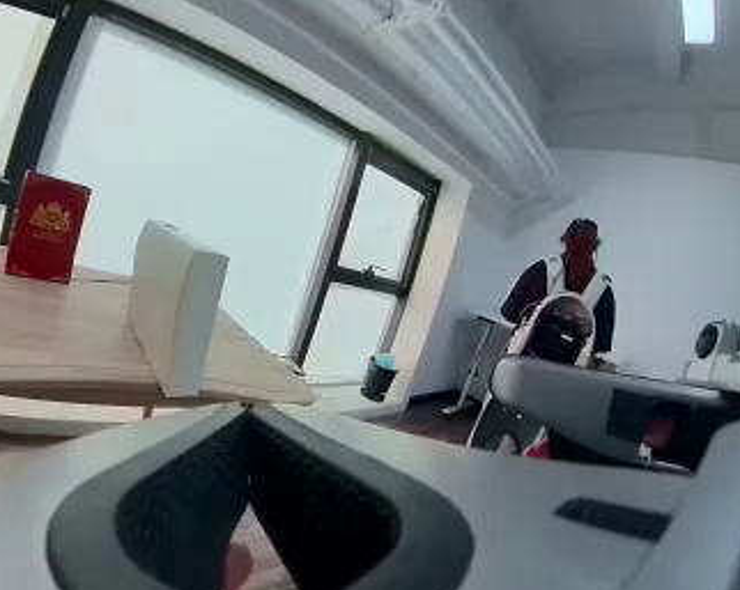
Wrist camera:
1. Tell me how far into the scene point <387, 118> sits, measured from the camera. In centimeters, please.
184.6 centimeters
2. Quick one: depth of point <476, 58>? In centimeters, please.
143.1 centimeters
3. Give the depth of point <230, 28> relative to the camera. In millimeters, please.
1063 millimeters
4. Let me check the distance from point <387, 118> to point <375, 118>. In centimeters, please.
7.0 centimeters
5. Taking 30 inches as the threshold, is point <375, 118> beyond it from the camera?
yes
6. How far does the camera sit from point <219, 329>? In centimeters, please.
87.4 centimeters
